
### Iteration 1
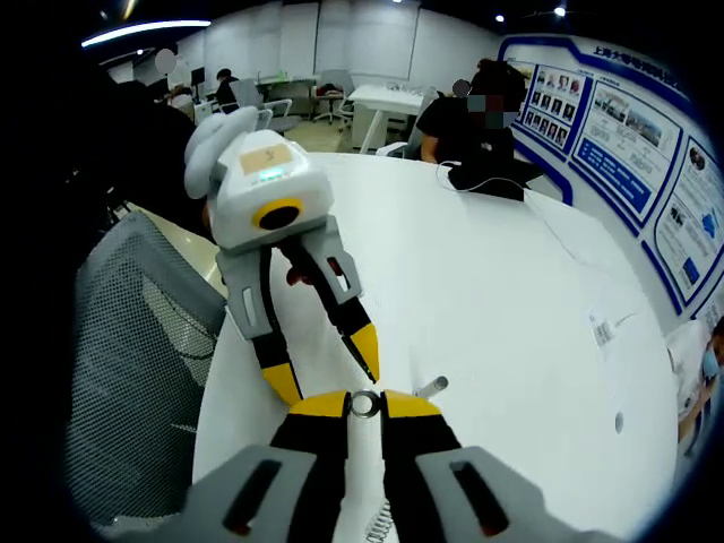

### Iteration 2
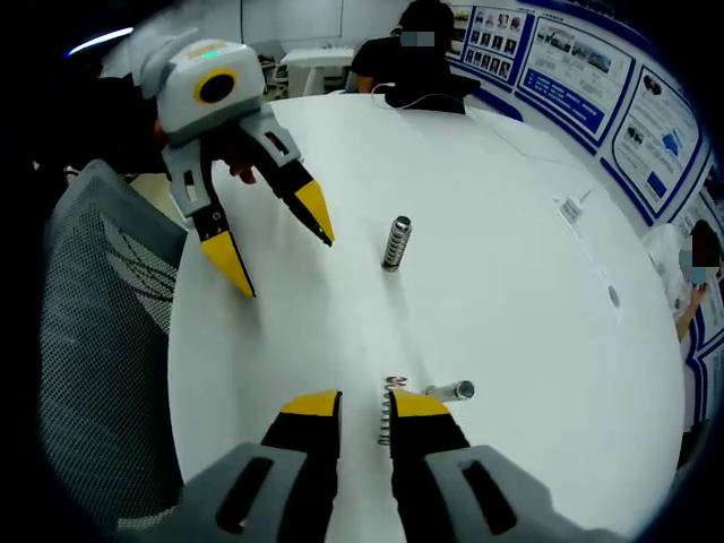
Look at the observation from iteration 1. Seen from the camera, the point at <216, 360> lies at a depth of 208 mm.

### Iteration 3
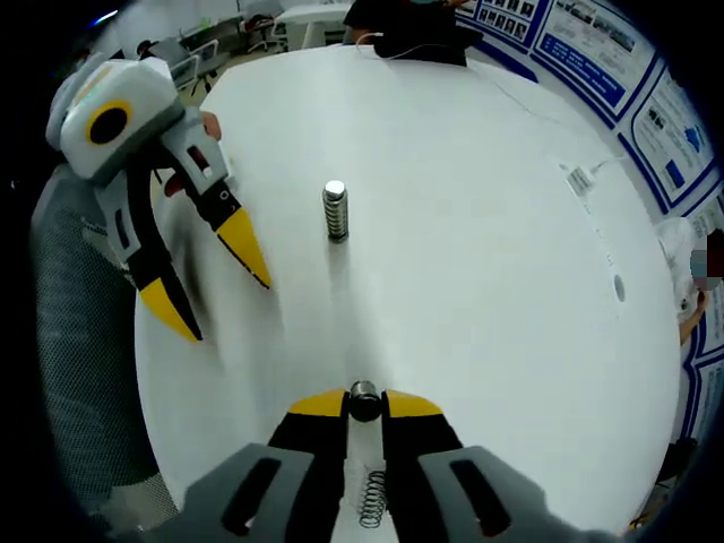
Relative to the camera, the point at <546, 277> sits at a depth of 188 mm.
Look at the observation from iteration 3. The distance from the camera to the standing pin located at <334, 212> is 147 mm.
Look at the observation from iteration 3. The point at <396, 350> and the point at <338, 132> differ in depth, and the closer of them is the point at <396, 350>.

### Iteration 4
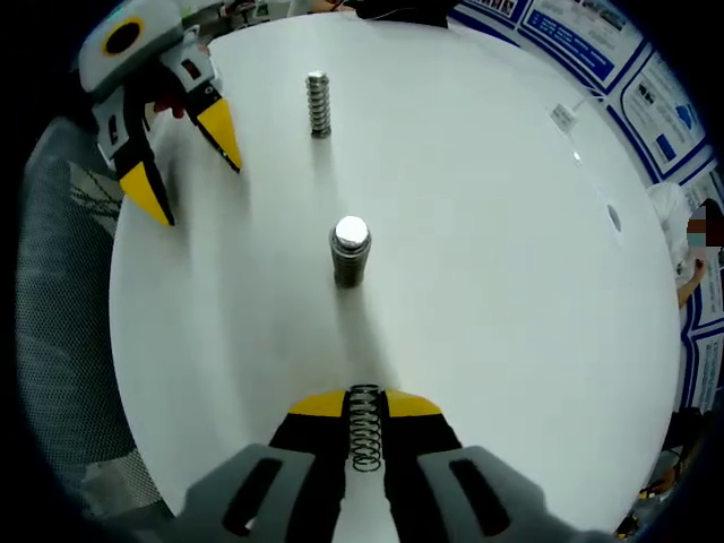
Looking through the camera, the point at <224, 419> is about 106 mm away.
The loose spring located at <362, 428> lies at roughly 103 mm from the camera.
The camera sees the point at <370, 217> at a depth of 146 mm.
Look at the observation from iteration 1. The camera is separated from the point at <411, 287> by 298 mm.
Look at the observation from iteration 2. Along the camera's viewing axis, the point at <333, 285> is 202 mm out.
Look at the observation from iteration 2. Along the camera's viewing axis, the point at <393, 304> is 197 mm out.
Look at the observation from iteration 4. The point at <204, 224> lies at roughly 135 mm from the camera.
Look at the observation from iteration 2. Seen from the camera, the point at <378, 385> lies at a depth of 162 mm.
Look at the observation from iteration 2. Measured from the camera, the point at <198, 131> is 112 mm away.
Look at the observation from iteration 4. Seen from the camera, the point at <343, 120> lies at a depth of 168 mm.
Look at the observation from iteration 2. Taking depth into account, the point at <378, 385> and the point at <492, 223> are 235 mm apart.
